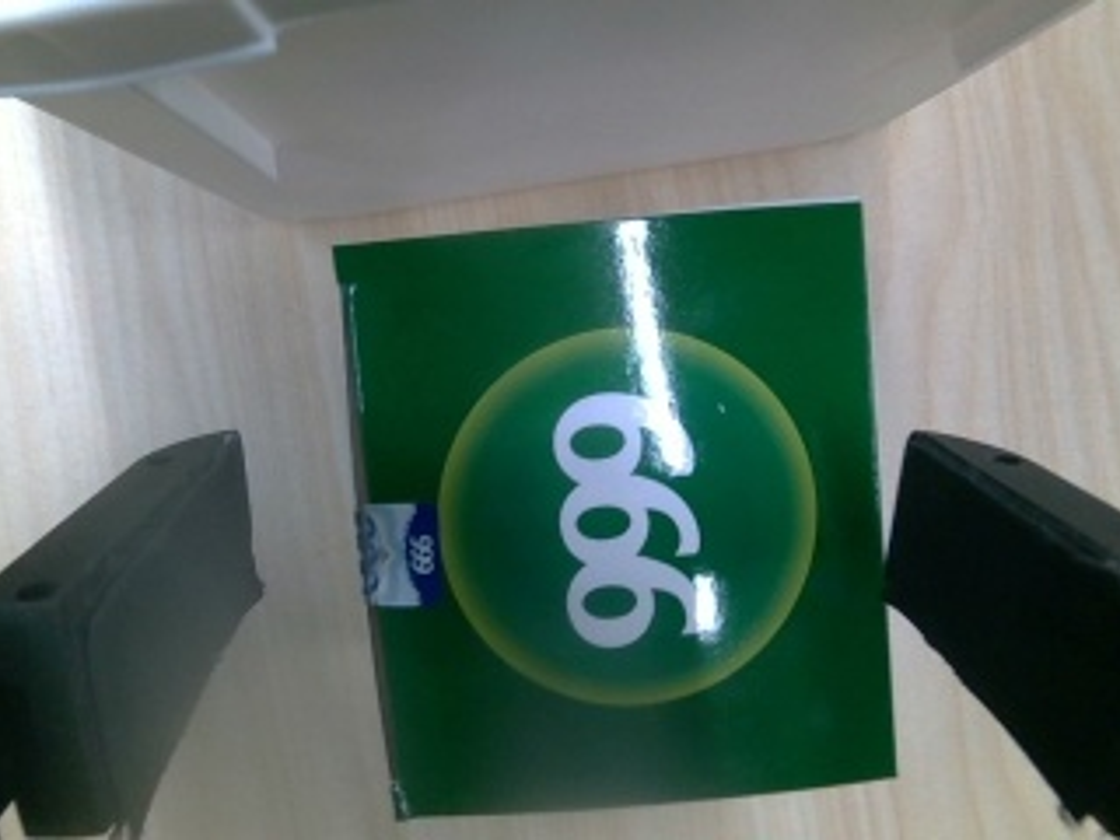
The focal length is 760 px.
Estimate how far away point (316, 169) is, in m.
0.133
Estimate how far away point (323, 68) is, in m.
0.087
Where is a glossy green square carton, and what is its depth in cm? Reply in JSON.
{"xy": [614, 414], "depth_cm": 10.9}
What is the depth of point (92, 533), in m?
0.072
